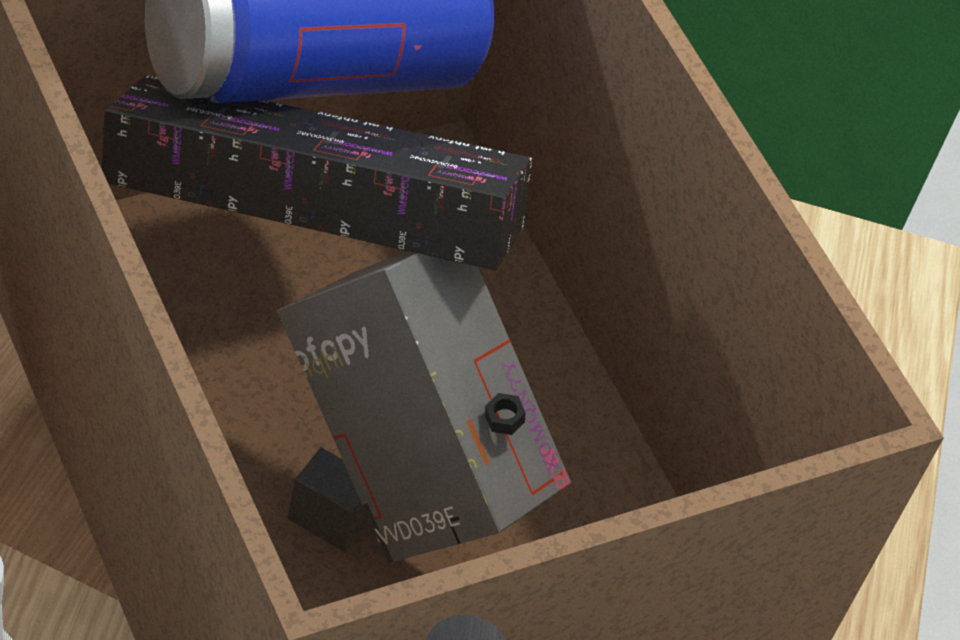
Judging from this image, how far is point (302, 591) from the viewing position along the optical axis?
1.195 meters

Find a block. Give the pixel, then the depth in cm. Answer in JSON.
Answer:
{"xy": [327, 501], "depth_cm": 118.9}

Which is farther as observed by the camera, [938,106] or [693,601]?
[938,106]

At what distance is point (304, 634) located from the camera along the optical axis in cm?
93.1

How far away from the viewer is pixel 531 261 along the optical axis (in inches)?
53.00

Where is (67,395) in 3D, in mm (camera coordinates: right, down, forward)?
(-197, 36, 1172)

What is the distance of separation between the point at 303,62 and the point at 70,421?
8.31 inches

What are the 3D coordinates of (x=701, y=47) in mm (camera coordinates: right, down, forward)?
(148, -182, 1641)

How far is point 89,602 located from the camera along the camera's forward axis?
117.5cm

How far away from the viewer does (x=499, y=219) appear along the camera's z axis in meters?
1.092

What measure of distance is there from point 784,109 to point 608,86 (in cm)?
46.6

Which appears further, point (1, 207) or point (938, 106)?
point (938, 106)

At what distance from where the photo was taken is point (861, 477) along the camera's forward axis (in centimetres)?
103.7

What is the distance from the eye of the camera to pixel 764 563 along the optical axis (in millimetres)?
1066

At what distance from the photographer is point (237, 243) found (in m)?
1.319

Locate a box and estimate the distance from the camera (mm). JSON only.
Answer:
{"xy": [319, 172], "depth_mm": 1105}

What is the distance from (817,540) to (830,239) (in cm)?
36.0

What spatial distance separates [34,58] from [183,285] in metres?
0.236

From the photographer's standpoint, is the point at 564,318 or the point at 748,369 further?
the point at 564,318
